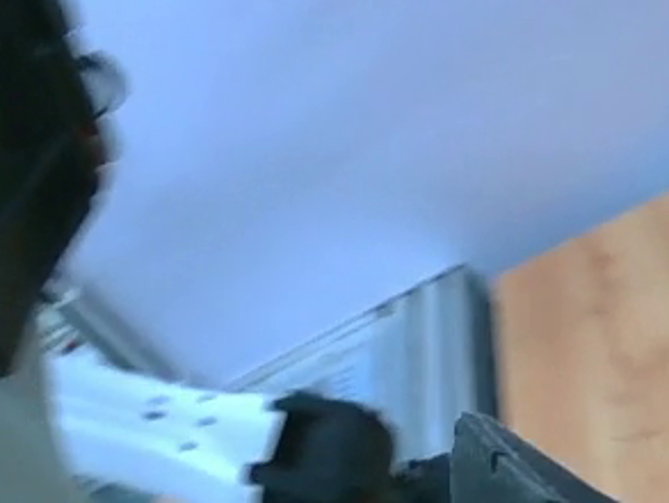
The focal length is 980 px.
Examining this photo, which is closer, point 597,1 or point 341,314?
point 597,1

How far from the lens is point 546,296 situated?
0.734 meters

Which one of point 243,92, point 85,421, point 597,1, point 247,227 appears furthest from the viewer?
point 247,227

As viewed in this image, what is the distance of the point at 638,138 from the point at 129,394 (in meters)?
0.431

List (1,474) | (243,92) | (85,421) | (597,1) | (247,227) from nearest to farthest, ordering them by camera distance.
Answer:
(1,474) < (85,421) < (597,1) < (243,92) < (247,227)

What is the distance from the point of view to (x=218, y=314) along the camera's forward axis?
34.64 inches

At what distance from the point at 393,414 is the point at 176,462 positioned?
0.846ft

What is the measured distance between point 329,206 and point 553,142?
7.10 inches

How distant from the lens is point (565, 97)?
0.737m

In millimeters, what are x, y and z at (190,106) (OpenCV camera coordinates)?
(-112, -111, 758)

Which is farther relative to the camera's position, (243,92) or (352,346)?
(352,346)

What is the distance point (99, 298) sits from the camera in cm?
86.9

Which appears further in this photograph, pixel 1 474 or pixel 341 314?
pixel 341 314

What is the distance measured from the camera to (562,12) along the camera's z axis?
2.299 ft

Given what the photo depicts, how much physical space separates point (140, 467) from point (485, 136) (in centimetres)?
37.9

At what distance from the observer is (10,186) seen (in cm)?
26.1

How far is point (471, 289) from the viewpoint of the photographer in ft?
2.655

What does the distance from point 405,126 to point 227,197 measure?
157 mm

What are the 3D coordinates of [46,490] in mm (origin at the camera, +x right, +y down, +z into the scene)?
(-73, 61, 242)

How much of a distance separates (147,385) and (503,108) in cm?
35.3

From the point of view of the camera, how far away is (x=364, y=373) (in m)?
0.801

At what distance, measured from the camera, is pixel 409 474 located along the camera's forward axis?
665 mm

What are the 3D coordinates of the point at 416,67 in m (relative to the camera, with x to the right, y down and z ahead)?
(0.058, -0.133, 0.731)
